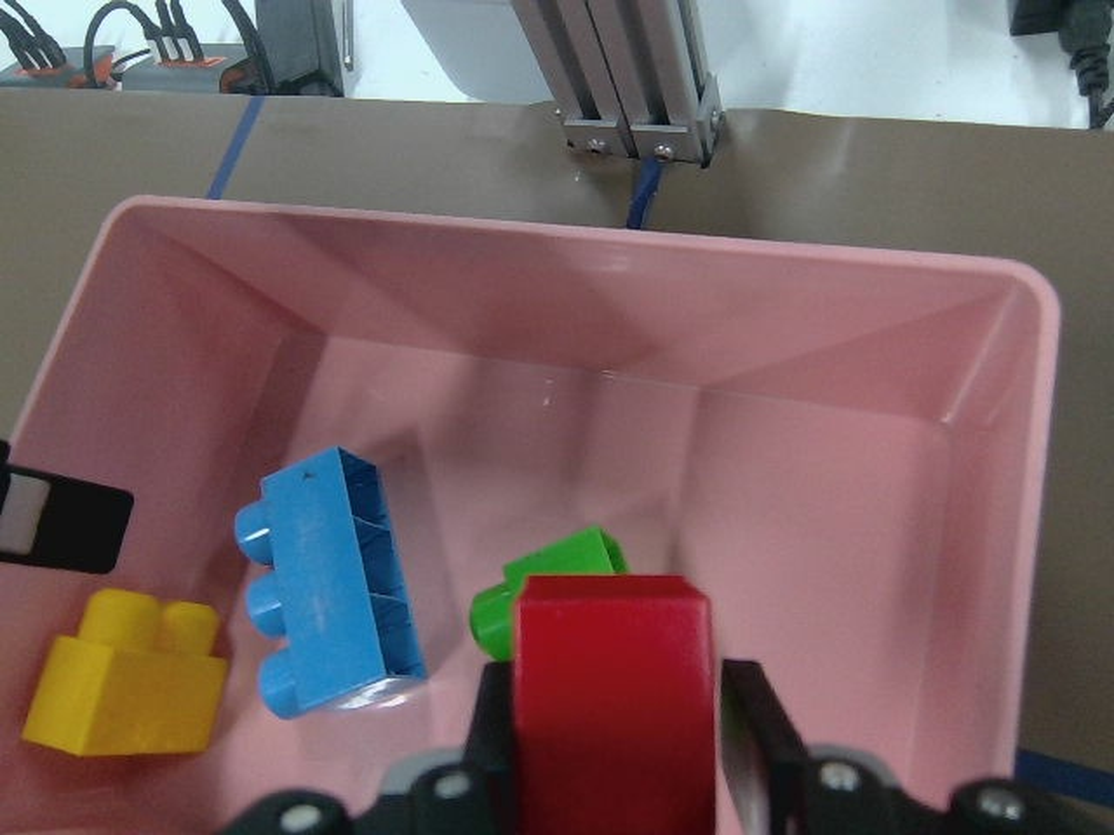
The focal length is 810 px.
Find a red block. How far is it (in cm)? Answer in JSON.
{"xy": [613, 665], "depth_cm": 12.1}
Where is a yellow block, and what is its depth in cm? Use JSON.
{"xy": [133, 686], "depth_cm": 30.1}
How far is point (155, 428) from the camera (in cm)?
34.0
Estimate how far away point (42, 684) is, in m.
0.30
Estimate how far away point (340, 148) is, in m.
0.43
